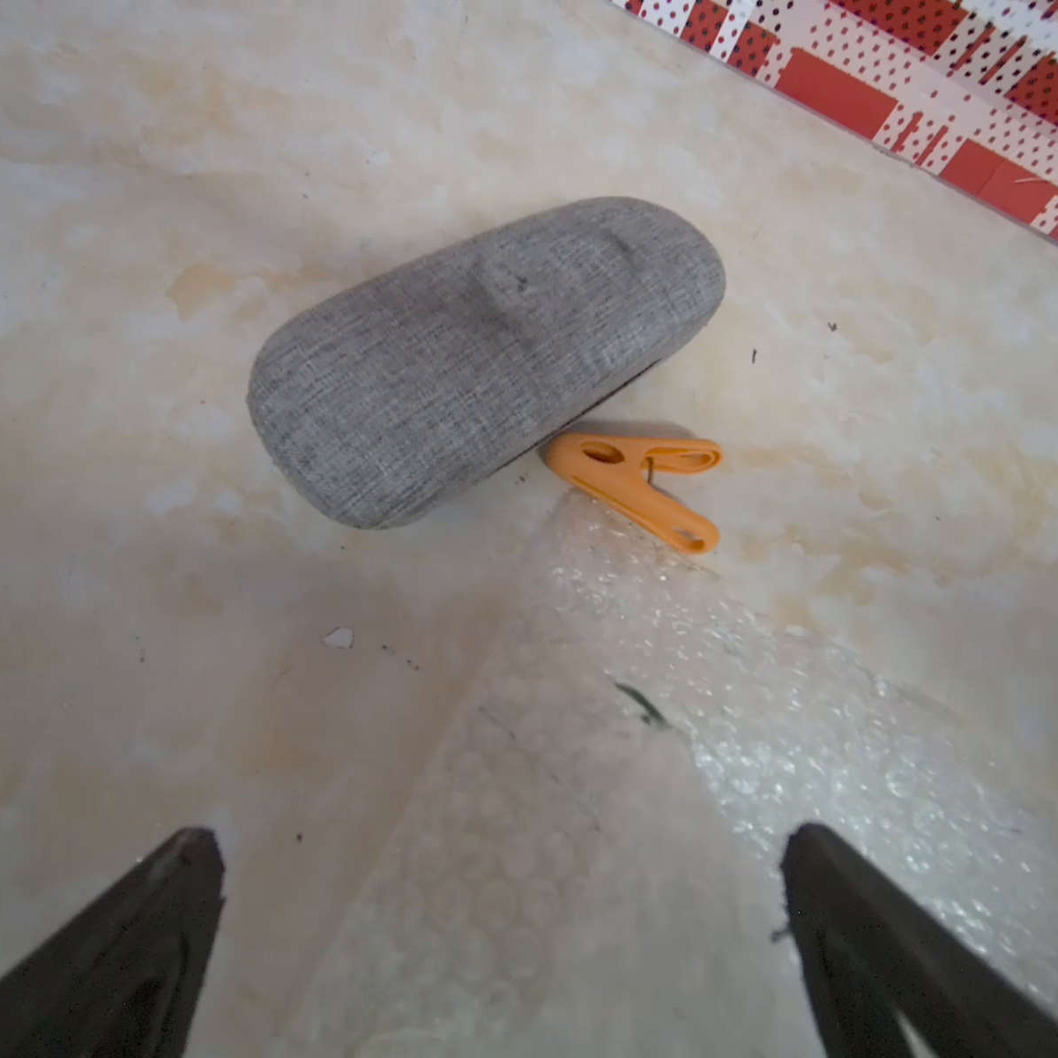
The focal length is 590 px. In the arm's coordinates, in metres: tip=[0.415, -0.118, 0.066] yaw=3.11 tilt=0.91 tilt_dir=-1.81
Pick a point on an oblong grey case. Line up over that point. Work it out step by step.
Oblong grey case: at (450, 361)
Spot straight below the gripper: (437, 840)
Error right in the image: about -0.007 m, after correcting for the viewing angle (in raw pixels, the point is right of the landing spot)
Error up in the image: about 0.104 m
Image right, in the arm's axes = (cos(yaw), sin(yaw)) = (cos(3.11), sin(3.11)) = (-1.000, 0.032)
Image up, in the arm's axes = (-sin(yaw), cos(yaw)) = (-0.032, -1.000)
Move = error right * image right + error up * image up = -0.007 * (-1.000, 0.032) + 0.104 * (-0.032, -1.000) = (0.004, -0.104) m
Target = tip + move = (0.415, -0.118) + (0.004, -0.104) = (0.419, -0.222) m
Length of the move = sqrt(0.004^2 + (-0.104)^2) = 0.104 m
Lined up before moving (within 0.02 m)? 0.104 >= 0.02, so no
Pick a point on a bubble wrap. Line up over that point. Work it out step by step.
Bubble wrap: at (568, 916)
Spot straight below the gripper: (437, 840)
Error right in the image: about 0.034 m
Error up in the image: about -0.017 m
Image right, in the arm's axes = (cos(yaw), sin(yaw)) = (cos(3.11), sin(3.11)) = (-1.000, 0.032)
Image up, in the arm's axes = (-sin(yaw), cos(yaw)) = (-0.032, -1.000)
Move = error right * image right + error up * image up = 0.034 * (-1.000, 0.032) + (-0.017) * (-0.032, -1.000) = (-0.033, 0.018) m
Target = tip + move = (0.415, -0.118) + (-0.033, 0.018) = (0.382, -0.100) m
Length of the move = sqrt((-0.033)^2 + 0.018^2) = 0.038 m
Lined up before moving (within 0.02 m)? 0.038 >= 0.02, so no
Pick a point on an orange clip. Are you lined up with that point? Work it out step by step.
Orange clip: at (603, 465)
Spot straight below the gripper: (437, 840)
Error right in the image: about 0.046 m
Error up in the image: about 0.097 m
Image right, in the arm's axes = (cos(yaw), sin(yaw)) = (cos(3.11), sin(3.11)) = (-1.000, 0.032)
Image up, in the arm's axes = (-sin(yaw), cos(yaw)) = (-0.032, -1.000)
Move = error right * image right + error up * image up = 0.046 * (-1.000, 0.032) + 0.097 * (-0.032, -1.000) = (-0.049, -0.096) m
Target = tip + move = (0.415, -0.118) + (-0.049, -0.096) = (0.366, -0.214) m
Length of the move = sqrt((-0.049)^2 + (-0.096)^2) = 0.108 m
Lined up (within 0.02 m)? 0.108 >= 0.02, so no
